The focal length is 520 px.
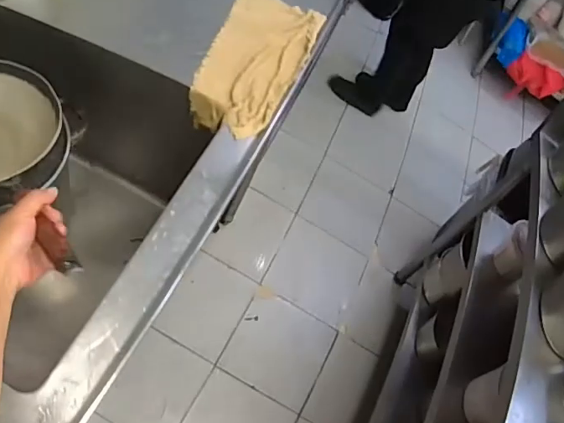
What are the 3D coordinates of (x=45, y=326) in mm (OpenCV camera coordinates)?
(-473, 237, 951)

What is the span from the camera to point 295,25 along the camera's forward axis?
0.944 metres

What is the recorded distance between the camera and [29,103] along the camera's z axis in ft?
2.478

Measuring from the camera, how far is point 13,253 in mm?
502

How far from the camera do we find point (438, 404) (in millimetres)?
1102

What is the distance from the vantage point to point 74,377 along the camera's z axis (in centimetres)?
53.3

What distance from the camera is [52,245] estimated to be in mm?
518

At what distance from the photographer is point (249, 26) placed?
36.11 inches

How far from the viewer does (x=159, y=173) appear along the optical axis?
1081 mm

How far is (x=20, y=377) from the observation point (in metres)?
0.830
